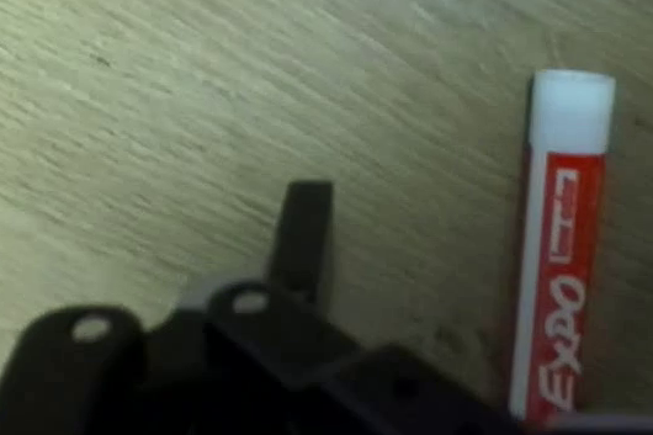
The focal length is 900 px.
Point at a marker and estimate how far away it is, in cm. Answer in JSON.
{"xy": [573, 94], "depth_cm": 20.6}
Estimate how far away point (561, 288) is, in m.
0.209
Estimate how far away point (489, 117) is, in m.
0.221
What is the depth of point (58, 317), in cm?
10.9
